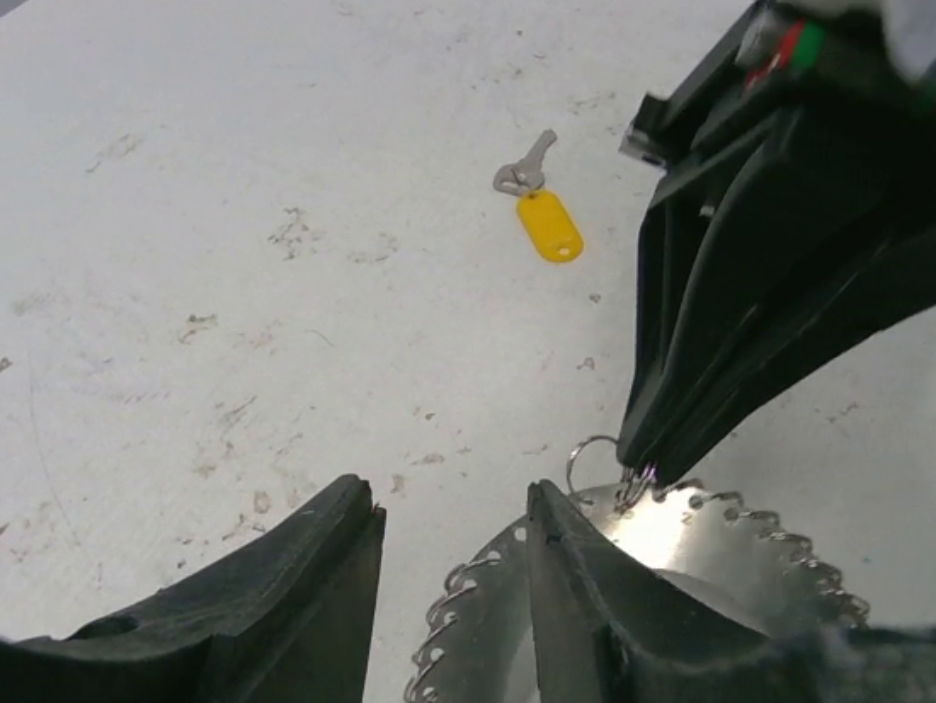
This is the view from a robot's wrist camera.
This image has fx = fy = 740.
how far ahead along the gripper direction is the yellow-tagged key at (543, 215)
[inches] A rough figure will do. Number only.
9
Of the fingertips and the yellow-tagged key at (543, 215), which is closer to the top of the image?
the yellow-tagged key at (543, 215)
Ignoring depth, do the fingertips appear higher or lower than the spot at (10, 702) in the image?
higher
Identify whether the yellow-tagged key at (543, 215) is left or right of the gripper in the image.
right
